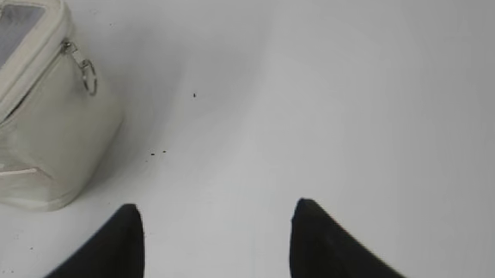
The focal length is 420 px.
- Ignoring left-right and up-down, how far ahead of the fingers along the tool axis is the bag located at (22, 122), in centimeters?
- 17.5 centimeters
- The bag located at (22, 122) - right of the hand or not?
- No
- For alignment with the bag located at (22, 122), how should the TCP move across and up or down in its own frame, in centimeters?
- 13.0 centimeters to the left; 3.0 centimeters down
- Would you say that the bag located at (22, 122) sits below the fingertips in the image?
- No
